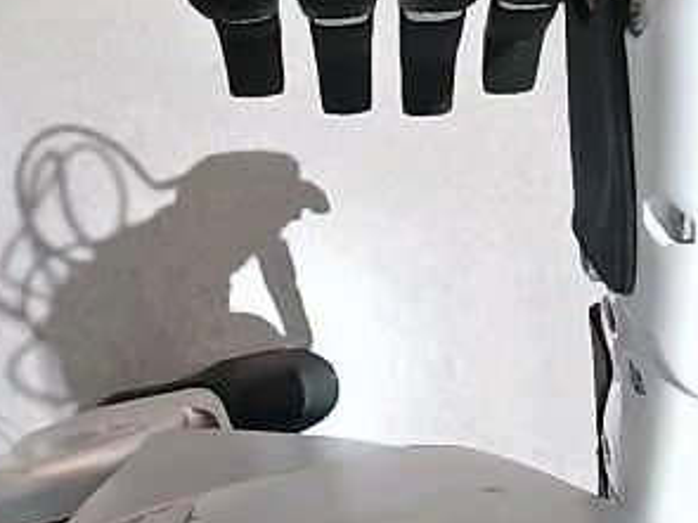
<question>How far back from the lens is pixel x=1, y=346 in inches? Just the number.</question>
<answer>17.2</answer>
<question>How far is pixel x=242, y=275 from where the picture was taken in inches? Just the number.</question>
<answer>17.8</answer>
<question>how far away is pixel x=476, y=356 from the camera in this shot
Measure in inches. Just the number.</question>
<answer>18.3</answer>
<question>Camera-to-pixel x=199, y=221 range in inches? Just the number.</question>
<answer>17.7</answer>
